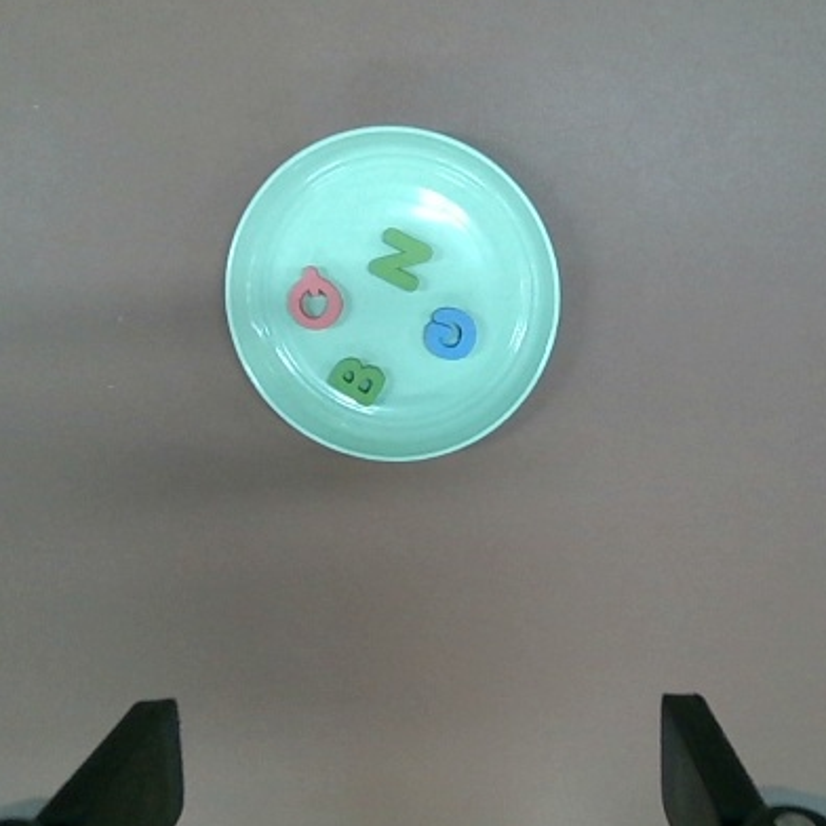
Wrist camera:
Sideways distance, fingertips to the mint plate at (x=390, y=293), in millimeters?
Left 38 millimeters.

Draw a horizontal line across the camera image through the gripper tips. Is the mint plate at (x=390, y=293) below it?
No.

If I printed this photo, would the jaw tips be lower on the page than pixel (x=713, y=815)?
No.

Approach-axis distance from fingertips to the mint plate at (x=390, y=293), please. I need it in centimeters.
35.5 centimeters.

